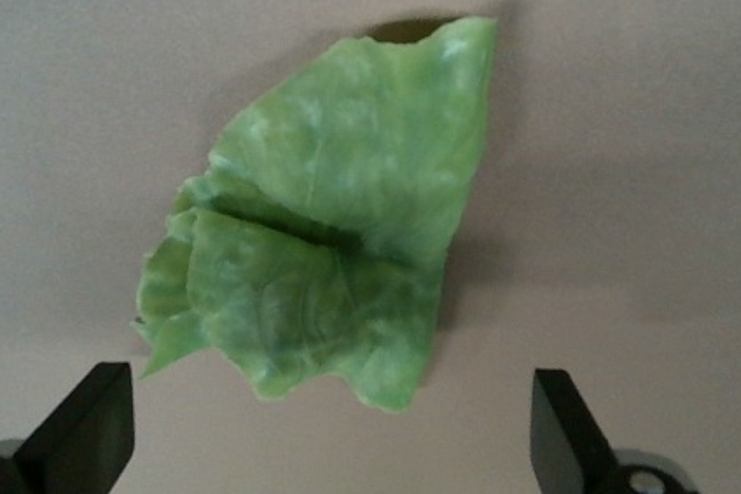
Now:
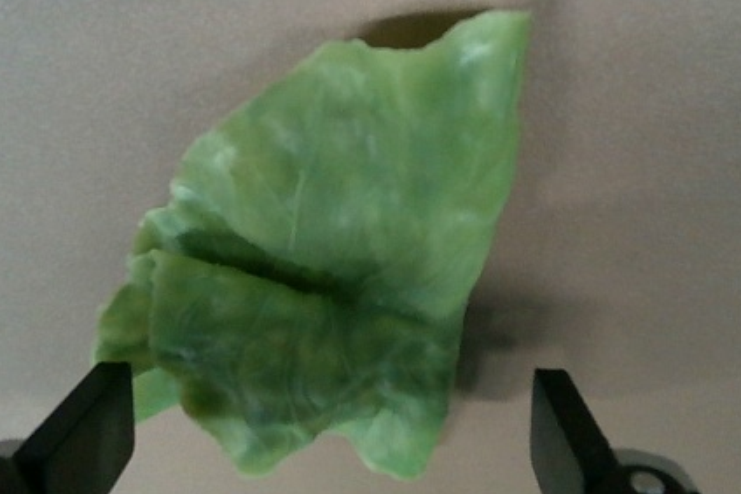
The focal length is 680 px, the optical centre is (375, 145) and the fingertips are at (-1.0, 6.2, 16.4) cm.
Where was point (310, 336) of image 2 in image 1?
[320, 279]
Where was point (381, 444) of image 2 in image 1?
[374, 379]
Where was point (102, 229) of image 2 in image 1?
[145, 195]
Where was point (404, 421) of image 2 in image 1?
[394, 357]
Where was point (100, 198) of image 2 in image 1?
[146, 167]
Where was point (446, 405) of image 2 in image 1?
[429, 341]
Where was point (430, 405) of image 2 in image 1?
[416, 341]
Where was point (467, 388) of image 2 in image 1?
[447, 326]
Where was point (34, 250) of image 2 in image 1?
[86, 213]
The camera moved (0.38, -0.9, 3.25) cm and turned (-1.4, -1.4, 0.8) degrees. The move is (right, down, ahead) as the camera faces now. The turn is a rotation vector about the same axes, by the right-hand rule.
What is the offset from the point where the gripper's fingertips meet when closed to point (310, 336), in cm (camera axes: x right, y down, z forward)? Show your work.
Match in image 1: (320, 279)
Lens distortion: small
Corrected for the turn = (320, 279) rotated by (1.4, 1.4, -0.8) degrees = (339, 262)
Shift in y = 262 - 336 = -74 px
Pixels from centre = 262 - 145 = 117 px
Depth = (focal length * move down - pixels from centre * move ahead) / shift = (680 * (-0.9) - 117 * 3.25) / (-74) = (-612 - 380.25) / (-74) = -992.25 / (-74) = 13.4 cm
Right of the camera = (x - centre x) * depth / focal length = (310 - 375) * 13.4 / 680 = -1.3 cm
Down from the camera = (y - centre y) * depth / focal length = (336 - 145) * 13.4 / 680 = 3.8 cm
From the fingertips = (right, down, depth) - fingertips = (-1.3, 3.8, 13.4) - (-1.0, 6.2, 16.4) = (-0.3, -2.4, -3.0) cm
If I closed now, would that point be between the fingertips? no
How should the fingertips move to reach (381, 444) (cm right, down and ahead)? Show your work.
Match in image 1: (374, 379)
Lens distortion: small
Corrected for the turn = (374, 379) rotated by (1.4, 1.4, -0.8) degrees = (394, 361)
Shift in y = 361 - 444 = -83 px
Pixels from centre = 361 - 145 = 216 px
Depth = (focal length * move down - pixels from centre * move ahead) / shift = (680 * (-0.9) - 216 * 3.25) / (-83) = (-612 - 702) / (-83) = -1314 / (-83) = 15.8 cm
Right of the camera = (x - centre x) * depth / focal length = (381 - 375) * 15.8 / 680 = 0.1 cm
Down from the camera = (y - centre y) * depth / focal length = (444 - 145) * 15.8 / 680 = 6.9 cm
From the fingertips = (right, down, depth) - fingertips = (0.1, 6.9, 15.8) - (-1.0, 6.2, 16.4) = (1.1, 0.7, -0.6) cm
If I closed now, would that point be between the fingertips? yes
